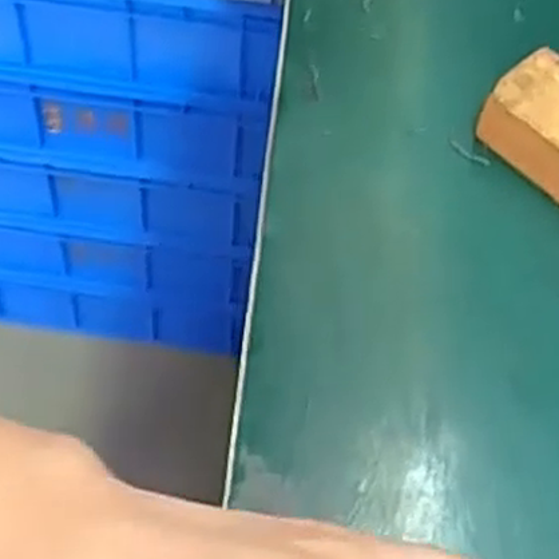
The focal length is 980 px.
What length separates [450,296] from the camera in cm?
33.8

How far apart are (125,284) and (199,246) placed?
0.530 feet

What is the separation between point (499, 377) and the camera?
12.62 inches

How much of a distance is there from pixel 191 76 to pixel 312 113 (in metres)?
0.447

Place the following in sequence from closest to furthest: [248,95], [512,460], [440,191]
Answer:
[512,460] → [440,191] → [248,95]

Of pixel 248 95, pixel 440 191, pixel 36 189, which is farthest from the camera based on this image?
pixel 36 189

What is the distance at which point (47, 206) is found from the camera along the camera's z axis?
0.986 metres

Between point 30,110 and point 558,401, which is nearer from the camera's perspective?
point 558,401

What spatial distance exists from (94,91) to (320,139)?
511 millimetres

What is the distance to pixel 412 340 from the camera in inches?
12.90

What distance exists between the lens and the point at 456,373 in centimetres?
32.0

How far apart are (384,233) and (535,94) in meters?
0.079

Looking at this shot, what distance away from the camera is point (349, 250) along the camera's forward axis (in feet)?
1.144

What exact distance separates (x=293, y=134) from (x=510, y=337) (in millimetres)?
116

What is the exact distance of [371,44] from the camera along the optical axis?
1.319 ft

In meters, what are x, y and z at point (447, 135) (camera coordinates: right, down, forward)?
(0.065, -0.056, 0.380)

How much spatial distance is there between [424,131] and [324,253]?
0.072m

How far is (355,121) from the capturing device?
1.249 feet

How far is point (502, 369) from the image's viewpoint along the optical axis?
322 mm

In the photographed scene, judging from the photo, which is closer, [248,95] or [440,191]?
[440,191]

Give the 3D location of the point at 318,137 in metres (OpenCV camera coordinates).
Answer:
(0.015, -0.055, 0.377)

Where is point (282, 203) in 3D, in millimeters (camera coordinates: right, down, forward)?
(1, -28, 363)
